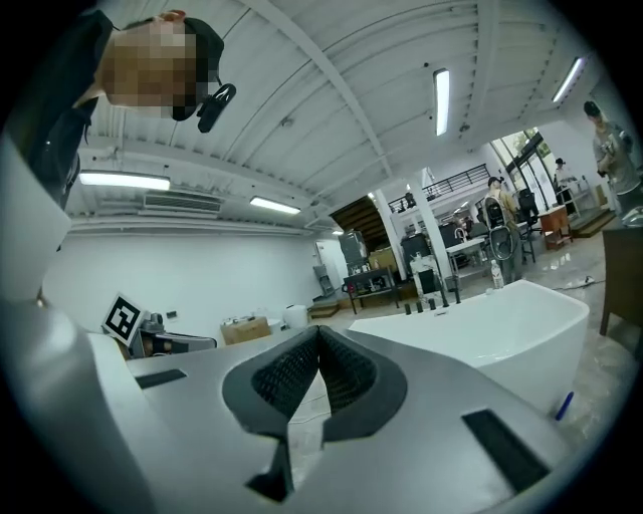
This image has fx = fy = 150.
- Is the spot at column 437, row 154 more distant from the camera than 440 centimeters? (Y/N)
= N.
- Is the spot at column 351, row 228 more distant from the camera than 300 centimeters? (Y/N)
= Y.
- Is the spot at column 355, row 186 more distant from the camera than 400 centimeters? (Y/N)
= N.
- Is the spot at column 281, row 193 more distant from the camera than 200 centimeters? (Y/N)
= Y.
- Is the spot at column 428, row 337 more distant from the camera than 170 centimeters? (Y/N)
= N.
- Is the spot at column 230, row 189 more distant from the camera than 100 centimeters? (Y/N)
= Y.
